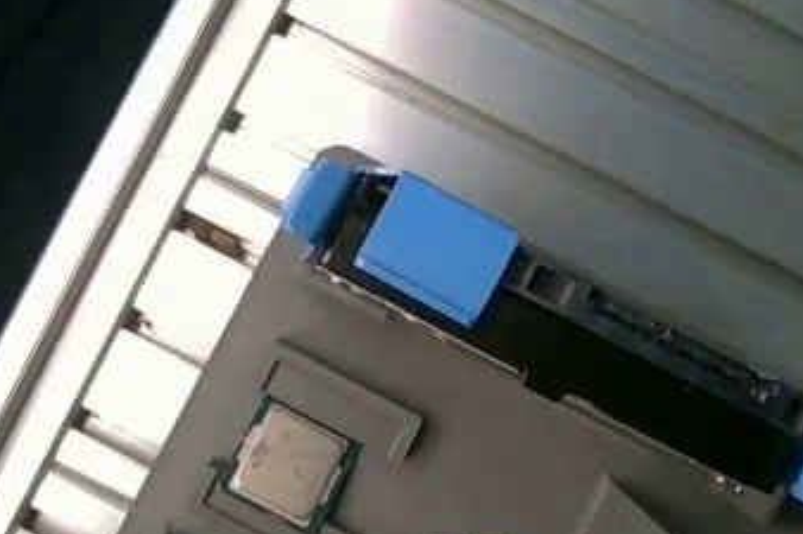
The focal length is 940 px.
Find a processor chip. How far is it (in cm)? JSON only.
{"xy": [291, 463], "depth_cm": 32.1}
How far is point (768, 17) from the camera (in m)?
0.35
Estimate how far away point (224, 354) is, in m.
0.33
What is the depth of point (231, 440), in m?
0.33
